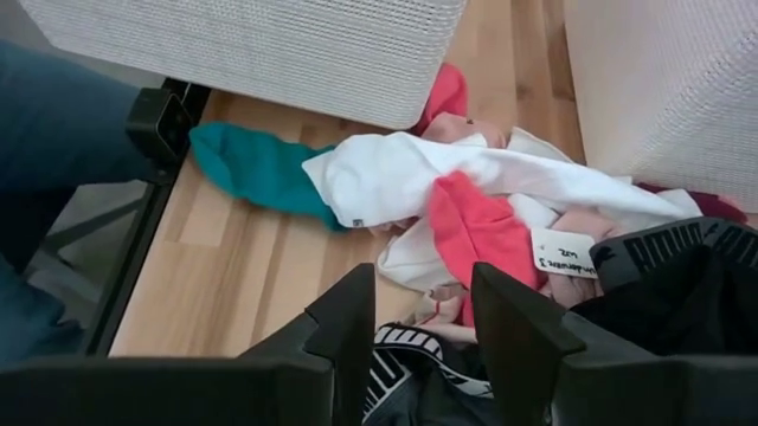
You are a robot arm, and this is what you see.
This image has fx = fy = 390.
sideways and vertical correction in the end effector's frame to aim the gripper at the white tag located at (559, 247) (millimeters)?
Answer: The in-plane displacement from the gripper axis to the white tag located at (559, 247) amounts to 117 mm to the right and 65 mm down.
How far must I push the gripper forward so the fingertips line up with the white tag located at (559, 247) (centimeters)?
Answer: I'd say 15.6 cm.
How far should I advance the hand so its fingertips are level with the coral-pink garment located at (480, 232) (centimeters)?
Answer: 16.5 cm from the fingertips.
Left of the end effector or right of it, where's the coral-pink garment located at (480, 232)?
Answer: Right, judging by the image.
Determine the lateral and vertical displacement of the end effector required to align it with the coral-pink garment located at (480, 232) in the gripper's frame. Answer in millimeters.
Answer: It's 60 mm to the right and 56 mm down.
